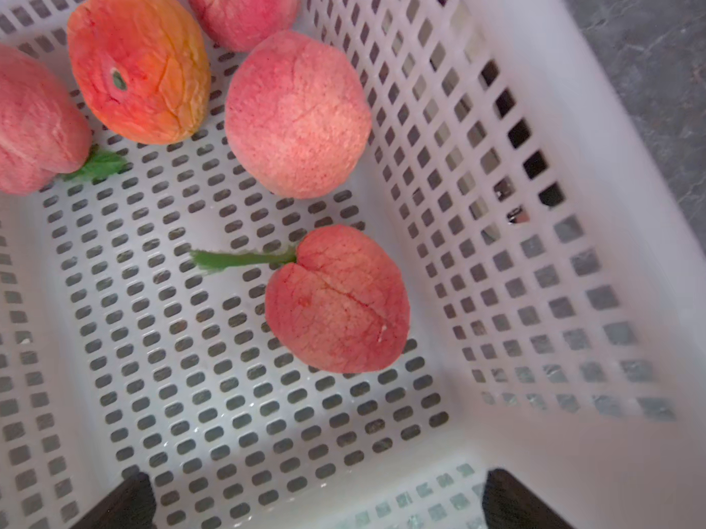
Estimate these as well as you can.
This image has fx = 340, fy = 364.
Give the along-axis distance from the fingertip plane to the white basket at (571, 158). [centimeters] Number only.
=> 3.9
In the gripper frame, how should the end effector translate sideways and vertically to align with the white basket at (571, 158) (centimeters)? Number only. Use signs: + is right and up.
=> [+7.1, +7.8]
